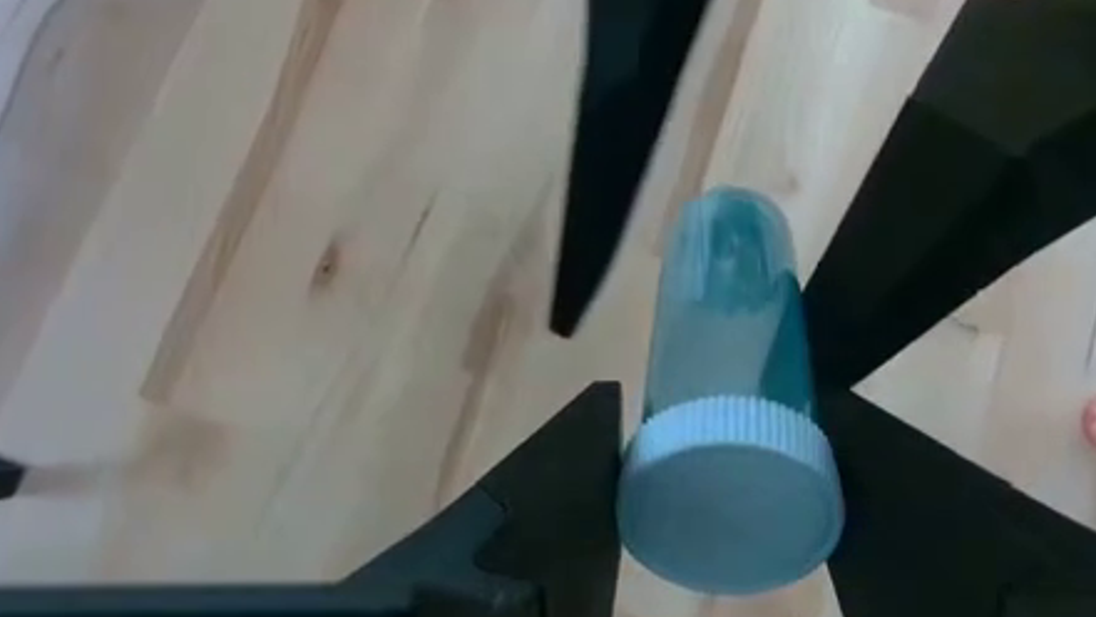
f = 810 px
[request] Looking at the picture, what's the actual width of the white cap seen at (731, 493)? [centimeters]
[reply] 2 centimeters
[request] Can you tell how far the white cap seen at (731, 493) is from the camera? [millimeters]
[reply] 85 millimeters
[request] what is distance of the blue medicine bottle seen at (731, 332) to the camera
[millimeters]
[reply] 103 millimeters
